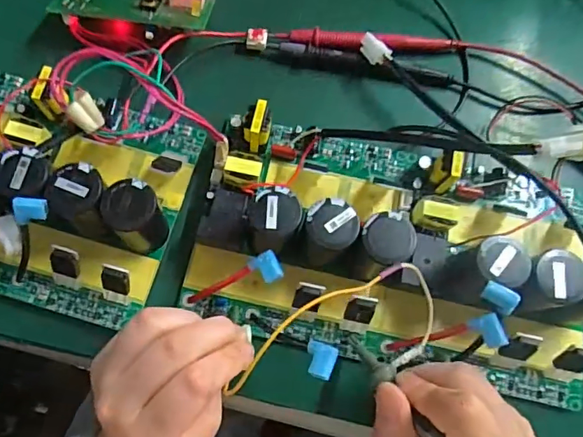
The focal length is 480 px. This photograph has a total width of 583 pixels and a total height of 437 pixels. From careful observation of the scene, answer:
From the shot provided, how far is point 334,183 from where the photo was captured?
32.0 centimetres

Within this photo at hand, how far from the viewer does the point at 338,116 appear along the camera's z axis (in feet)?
1.120

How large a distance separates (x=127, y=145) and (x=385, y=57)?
0.184 metres

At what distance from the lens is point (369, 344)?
295 mm

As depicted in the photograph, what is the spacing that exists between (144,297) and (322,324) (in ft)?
0.355

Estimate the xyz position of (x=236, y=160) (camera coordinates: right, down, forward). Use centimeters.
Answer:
(-3.4, -3.6, 29.5)

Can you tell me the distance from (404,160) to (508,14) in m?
0.169

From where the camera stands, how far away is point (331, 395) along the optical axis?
0.940 ft

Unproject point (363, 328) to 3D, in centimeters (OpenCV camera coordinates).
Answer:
(4.2, 6.5, 29.0)

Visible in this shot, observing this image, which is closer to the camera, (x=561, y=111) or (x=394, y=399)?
(x=394, y=399)

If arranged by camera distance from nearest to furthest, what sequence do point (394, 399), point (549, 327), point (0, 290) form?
point (394, 399), point (0, 290), point (549, 327)

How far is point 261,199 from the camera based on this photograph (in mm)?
259

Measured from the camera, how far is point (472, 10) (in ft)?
1.295

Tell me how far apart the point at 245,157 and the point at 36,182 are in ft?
0.394

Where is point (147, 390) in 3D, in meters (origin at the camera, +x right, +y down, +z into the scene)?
(-0.070, 0.083, 0.229)

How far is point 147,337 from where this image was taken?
239 mm

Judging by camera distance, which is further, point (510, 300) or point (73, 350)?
point (73, 350)

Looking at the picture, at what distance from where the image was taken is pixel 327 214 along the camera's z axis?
0.260m

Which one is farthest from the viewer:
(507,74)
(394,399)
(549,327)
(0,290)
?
(507,74)

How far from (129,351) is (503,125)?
29.5cm

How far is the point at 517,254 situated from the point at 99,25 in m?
0.316

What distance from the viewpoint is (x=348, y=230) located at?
261 millimetres

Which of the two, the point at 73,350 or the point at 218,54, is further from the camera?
the point at 218,54
